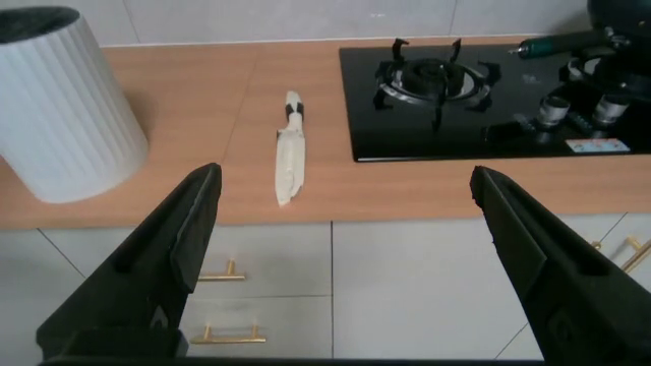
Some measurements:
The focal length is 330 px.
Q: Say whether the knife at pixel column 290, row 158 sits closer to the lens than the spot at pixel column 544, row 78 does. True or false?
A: True
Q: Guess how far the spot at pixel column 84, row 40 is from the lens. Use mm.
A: Roughly 391 millimetres
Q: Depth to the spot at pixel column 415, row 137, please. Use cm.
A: Roughly 51.7 centimetres
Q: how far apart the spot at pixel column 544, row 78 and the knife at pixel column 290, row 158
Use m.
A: Roughly 0.522 metres
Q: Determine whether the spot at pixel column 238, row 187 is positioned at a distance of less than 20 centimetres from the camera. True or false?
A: False
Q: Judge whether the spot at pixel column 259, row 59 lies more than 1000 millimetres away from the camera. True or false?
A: False
